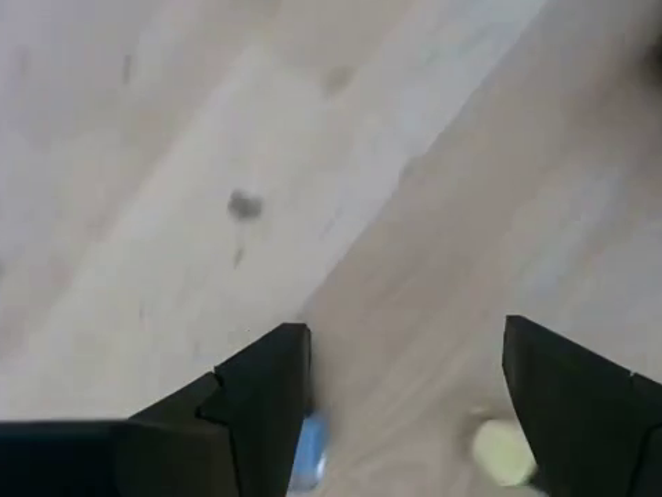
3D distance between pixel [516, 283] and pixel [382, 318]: 2.4 inches
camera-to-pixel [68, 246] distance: 8.9 inches
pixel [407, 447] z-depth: 7.9 inches
